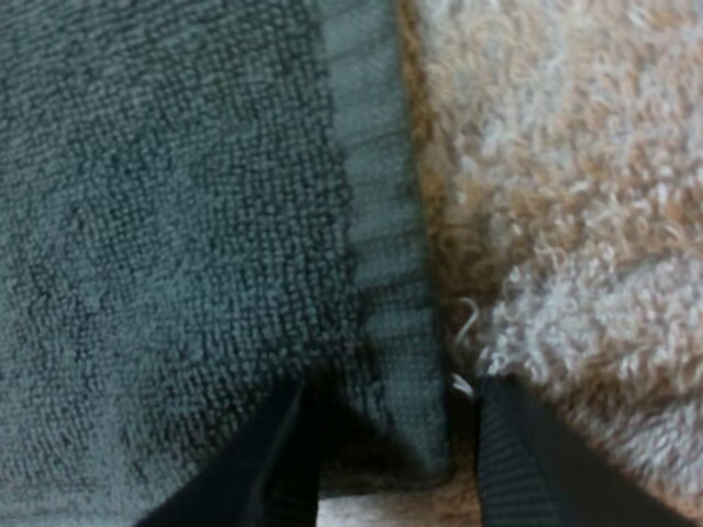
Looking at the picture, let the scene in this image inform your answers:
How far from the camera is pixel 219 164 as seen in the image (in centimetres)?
12.7

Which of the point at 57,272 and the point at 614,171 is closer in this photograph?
the point at 614,171

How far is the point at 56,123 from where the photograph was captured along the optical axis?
0.139 m

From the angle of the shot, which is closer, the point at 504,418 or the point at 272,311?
the point at 504,418

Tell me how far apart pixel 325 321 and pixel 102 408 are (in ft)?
0.198

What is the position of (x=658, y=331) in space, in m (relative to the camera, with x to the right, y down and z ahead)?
(0.049, 0.009, 0.111)

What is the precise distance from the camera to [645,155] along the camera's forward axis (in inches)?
4.18

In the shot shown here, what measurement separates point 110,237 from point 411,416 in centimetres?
7.2

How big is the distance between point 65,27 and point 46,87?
13mm

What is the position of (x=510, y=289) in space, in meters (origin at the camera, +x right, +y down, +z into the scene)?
(0.027, 0.003, 0.118)

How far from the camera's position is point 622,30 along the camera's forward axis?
0.341 feet

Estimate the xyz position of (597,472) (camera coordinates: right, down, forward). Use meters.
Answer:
(0.028, 0.023, 0.078)

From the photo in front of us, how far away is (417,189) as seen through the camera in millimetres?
116

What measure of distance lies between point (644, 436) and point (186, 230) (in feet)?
0.302

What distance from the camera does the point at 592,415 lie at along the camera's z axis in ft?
0.386

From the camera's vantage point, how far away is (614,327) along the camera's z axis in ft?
0.372

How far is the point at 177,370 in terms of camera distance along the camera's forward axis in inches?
5.41

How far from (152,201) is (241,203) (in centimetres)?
2.1

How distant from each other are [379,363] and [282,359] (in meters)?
0.019

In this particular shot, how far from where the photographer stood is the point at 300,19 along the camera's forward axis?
0.118 metres
